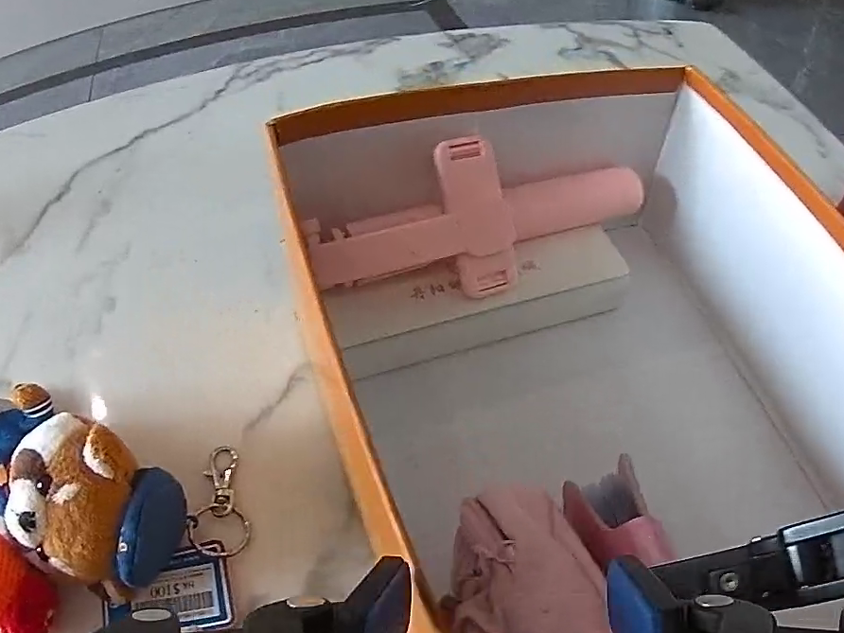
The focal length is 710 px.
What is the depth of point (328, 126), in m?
0.278
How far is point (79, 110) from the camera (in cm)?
44.7
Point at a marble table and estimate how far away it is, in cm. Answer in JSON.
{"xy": [38, 226], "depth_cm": 37.4}
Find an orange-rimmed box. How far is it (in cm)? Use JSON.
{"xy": [842, 226], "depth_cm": 26.9}
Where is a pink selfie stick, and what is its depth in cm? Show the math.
Pixel: (454, 217)
Edge pixels: (433, 150), (510, 286)
Apparent span = sqrt((510 - 433)**2 + (286 - 150)**2) = 156 px
Physical span ~ 7.4 cm
Depth = focal length * physical span / apparent span = 710 * 7.4 / 156 = 33.7 cm
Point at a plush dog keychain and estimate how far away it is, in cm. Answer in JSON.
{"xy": [76, 491], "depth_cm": 22.8}
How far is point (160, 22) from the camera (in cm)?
128.9
